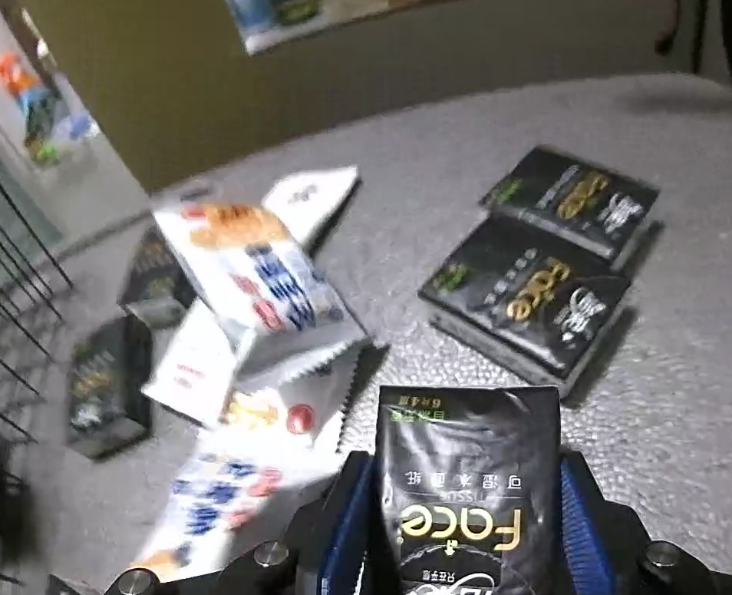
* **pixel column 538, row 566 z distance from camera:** 9 cm
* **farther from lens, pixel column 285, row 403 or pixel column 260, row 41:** pixel column 260, row 41
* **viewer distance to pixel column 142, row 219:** 31 cm
